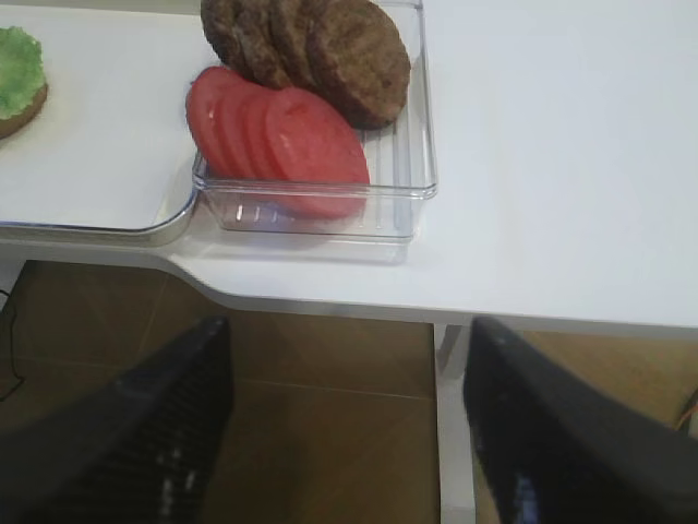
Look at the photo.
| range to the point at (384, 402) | 115.1 cm |
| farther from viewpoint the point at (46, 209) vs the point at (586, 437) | the point at (46, 209) |
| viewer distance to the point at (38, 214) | 32.5 cm |
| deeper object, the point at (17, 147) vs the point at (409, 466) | the point at (409, 466) |
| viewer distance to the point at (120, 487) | 6.6 cm |
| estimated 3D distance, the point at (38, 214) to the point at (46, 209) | 0.5 cm |
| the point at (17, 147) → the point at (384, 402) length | 93.8 cm |
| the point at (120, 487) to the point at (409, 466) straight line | 110.3 cm |
